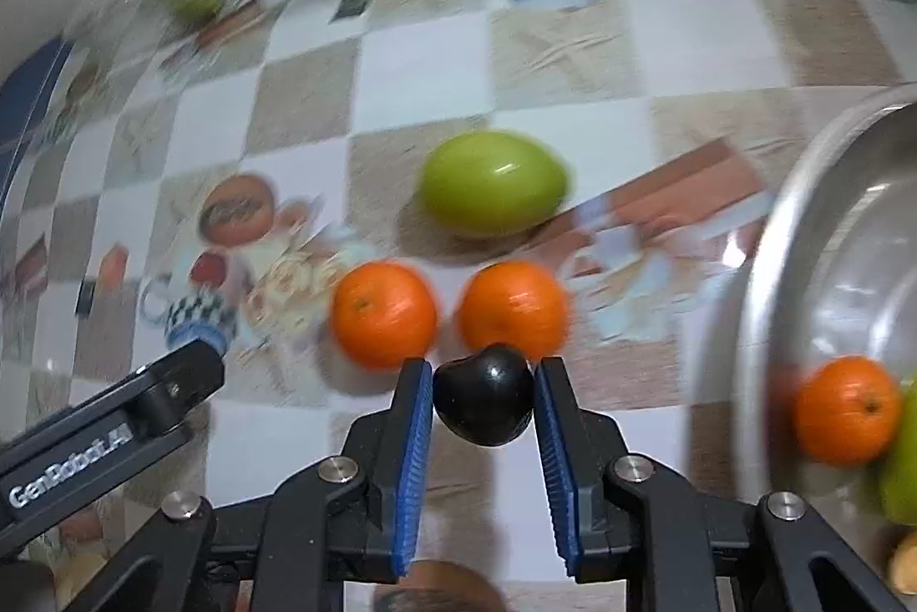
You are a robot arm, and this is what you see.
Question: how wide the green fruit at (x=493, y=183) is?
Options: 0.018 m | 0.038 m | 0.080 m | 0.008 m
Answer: 0.038 m

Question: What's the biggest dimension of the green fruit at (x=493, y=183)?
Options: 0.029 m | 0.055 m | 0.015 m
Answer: 0.055 m

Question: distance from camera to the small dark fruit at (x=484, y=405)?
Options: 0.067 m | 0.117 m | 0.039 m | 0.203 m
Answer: 0.117 m

